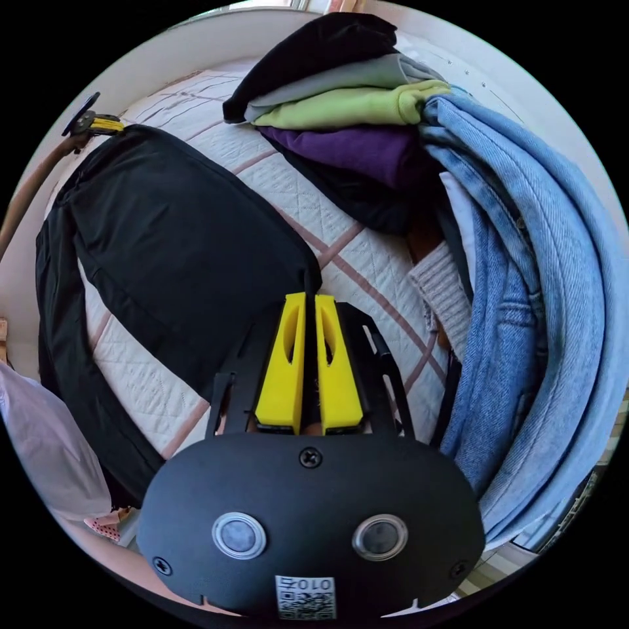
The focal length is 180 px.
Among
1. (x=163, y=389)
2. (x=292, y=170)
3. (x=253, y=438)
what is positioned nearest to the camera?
(x=253, y=438)

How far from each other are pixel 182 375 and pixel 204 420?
0.157 feet

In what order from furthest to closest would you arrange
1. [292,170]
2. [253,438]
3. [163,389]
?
1. [292,170]
2. [163,389]
3. [253,438]

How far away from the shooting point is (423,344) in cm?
19.3

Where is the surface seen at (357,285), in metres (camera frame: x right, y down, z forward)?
(0.044, -0.036, 0.185)

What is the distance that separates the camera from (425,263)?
167 millimetres

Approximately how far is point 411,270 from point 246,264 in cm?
17.1

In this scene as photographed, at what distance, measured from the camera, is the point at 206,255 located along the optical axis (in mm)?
158

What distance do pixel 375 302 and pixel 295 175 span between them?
185mm

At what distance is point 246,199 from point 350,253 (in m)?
0.130

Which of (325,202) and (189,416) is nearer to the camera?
(189,416)

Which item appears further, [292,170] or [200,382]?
[292,170]

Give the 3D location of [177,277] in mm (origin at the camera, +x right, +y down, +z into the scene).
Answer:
(-139, -43, 151)

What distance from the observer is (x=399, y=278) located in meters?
0.195

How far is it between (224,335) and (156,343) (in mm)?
77

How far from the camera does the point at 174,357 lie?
14.5cm

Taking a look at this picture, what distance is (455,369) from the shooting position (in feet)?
0.640

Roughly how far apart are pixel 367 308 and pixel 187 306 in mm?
181

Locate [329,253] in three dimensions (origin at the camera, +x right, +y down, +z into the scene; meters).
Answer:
(0.014, -0.069, 0.183)

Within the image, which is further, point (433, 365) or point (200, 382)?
point (433, 365)

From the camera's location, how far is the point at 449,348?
0.199m

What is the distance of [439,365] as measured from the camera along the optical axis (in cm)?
19.7

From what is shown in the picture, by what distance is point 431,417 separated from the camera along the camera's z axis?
0.187 meters
